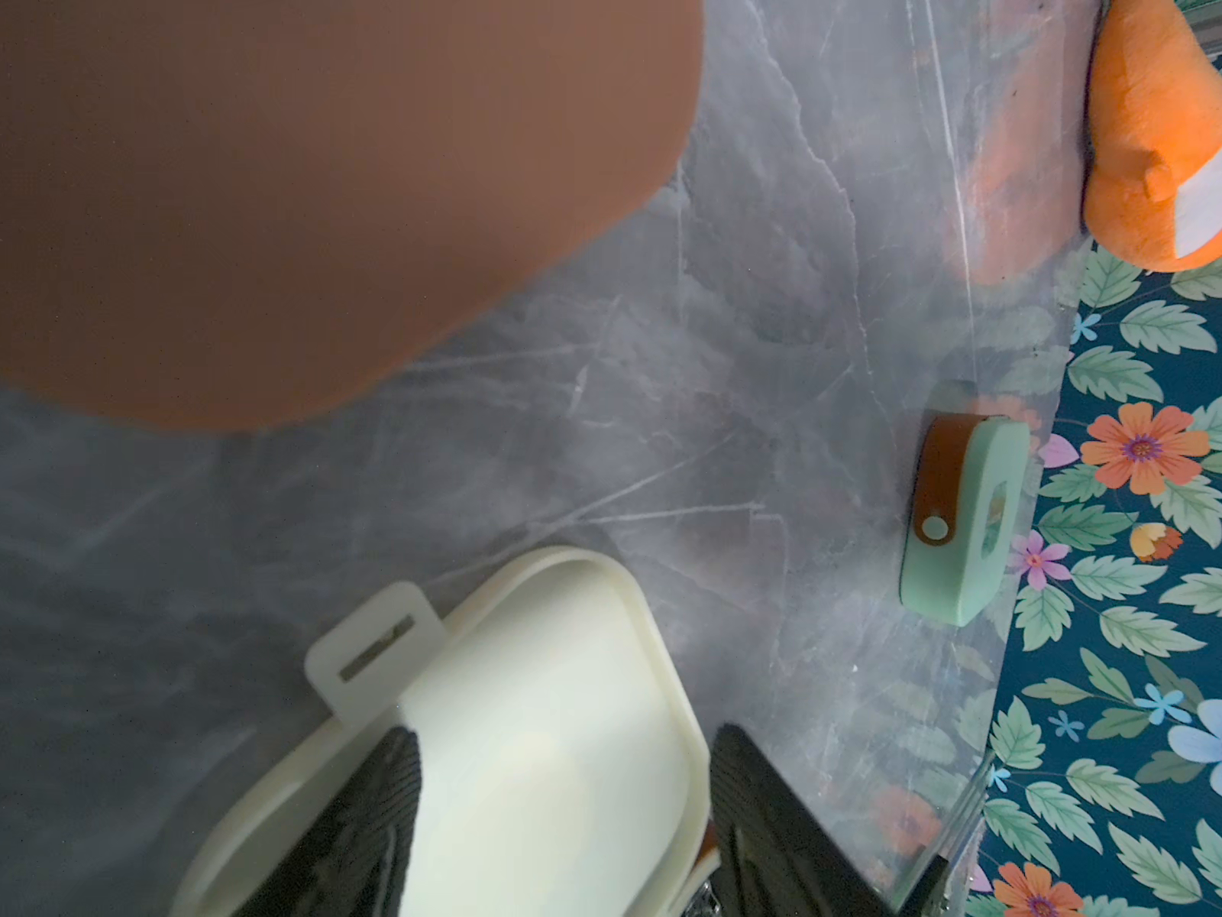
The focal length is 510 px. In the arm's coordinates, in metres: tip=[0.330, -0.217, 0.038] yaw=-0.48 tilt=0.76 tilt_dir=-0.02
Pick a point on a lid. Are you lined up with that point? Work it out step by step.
Lid: pixel (541, 636)
Where the gripper would land if it went straight down: (505, 693)
Offset right in the image ≈ 0.010 m
Offset up in the image ≈ 0.010 m
Image right, in the arm's axes = (cos(yaw), sin(yaw)) = (cos(-0.48), sin(-0.48)) = (0.887, -0.462)
Image up, in the arm's axes = (-sin(yaw), cos(yaw)) = (0.462, 0.887)
Move = offset right * image right + offset up * image up = 0.010 * (0.887, -0.462) + 0.010 * (0.462, 0.887) = (0.013, 0.004) m
Goal = tip + move = (0.330, -0.217) + (0.013, 0.004) = (0.343, -0.213) m
Distance to move = sqrt(0.013^2 + 0.004^2) = 0.014 m
Lined up (within 0.02 m)? 0.014 < 0.02, so yes
